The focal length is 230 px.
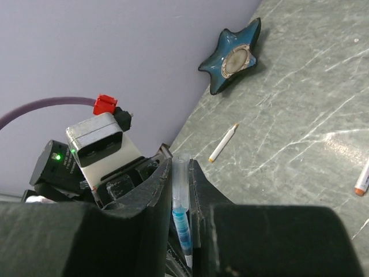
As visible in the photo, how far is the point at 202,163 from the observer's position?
58.9 centimetres

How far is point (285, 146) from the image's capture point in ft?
1.402

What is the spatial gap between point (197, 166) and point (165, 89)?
1.889 feet

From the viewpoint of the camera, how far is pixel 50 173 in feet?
0.803

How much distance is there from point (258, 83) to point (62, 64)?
1.551ft

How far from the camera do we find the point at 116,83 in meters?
0.615

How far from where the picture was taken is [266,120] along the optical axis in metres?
0.482

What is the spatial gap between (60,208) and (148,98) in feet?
2.151

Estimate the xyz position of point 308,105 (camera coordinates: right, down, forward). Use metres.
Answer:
(0.224, -0.060, 0.422)

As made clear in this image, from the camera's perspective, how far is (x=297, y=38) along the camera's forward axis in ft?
1.631

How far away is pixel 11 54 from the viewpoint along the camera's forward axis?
19.55 inches

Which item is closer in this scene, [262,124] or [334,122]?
[334,122]

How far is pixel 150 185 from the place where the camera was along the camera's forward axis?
99mm

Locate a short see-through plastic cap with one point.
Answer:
(181, 182)

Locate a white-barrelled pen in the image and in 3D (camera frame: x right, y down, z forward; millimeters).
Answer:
(224, 142), at (87, 13, 548)

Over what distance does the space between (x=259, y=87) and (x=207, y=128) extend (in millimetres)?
175

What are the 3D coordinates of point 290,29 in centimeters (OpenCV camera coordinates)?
(23.6, -24.9, 52.0)

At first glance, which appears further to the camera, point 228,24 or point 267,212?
point 228,24

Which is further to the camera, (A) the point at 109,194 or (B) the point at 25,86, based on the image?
(B) the point at 25,86
